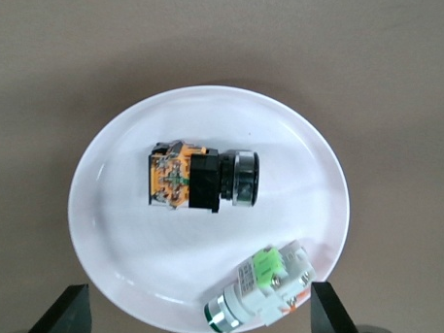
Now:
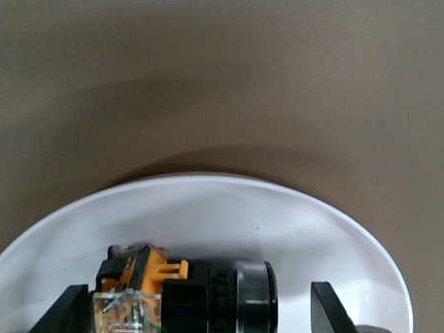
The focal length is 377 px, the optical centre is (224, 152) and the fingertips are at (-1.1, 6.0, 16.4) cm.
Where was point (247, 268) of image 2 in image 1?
[242, 155]
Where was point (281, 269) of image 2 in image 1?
[264, 162]
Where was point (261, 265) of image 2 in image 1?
[251, 154]
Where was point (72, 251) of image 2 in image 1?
[134, 146]
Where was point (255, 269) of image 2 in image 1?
[246, 156]
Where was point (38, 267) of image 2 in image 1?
[113, 155]
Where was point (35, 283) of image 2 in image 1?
[110, 169]
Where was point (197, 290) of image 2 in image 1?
[211, 159]
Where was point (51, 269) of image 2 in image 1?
[120, 158]
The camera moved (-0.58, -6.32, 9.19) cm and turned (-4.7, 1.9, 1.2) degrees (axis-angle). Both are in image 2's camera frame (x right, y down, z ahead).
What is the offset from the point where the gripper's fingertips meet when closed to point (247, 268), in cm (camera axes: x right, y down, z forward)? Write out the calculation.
In image 1: (242, 155)
Lens distortion: small
Without the rotation = (242, 155) rotated by (4.7, -1.9, -1.2) degrees = (229, 124)
Parallax in y = 124 - 268 = -144 px
Pixels from centre = 124 - 152 = -28 px
Depth = (focal length * move down - pixels from centre * move ahead) / parallax = (377 * (-6.32) - (-28) * 9.19) / (-144) = (-2382.64 - (-257.32)) / (-144) = -2125.32 / (-144) = 14.8 cm
Right of the camera = (x - centre x) * depth / focal length = (247 - 224) * 14.8 / 377 = 0.9 cm
Down from the camera = (y - centre y) * depth / focal length = (268 - 152) * 14.8 / 377 = 4.6 cm
From the fingertips = (right, down, depth) - fingertips = (0.9, 4.6, 14.8) - (-1.1, 6.0, 16.4) = (2.0, -1.4, -1.6) cm
Between the fingers? maybe
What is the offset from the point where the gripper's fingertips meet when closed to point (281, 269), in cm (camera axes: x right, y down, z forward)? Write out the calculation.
In image 1: (264, 162)
Lens distortion: small
Without the rotation = (264, 162) rotated by (4.7, -1.9, -1.2) degrees = (251, 130)
Parallax in y = 130 - 269 = -139 px
Pixels from centre = 130 - 152 = -22 px
Depth = (focal length * move down - pixels from centre * move ahead) / parallax = (377 * (-6.32) - (-22) * 9.19) / (-139) = (-2382.64 - (-202.18)) / (-139) = -2180.46 / (-139) = 15.7 cm
Right of the camera = (x - centre x) * depth / focal length = (281 - 224) * 15.7 / 377 = 2.4 cm
Down from the camera = (y - centre y) * depth / focal length = (269 - 152) * 15.7 / 377 = 4.9 cm
From the fingertips = (right, down, depth) - fingertips = (2.4, 4.9, 15.7) - (-1.1, 6.0, 16.4) = (3.5, -1.1, -0.7) cm
Between the fingers? maybe
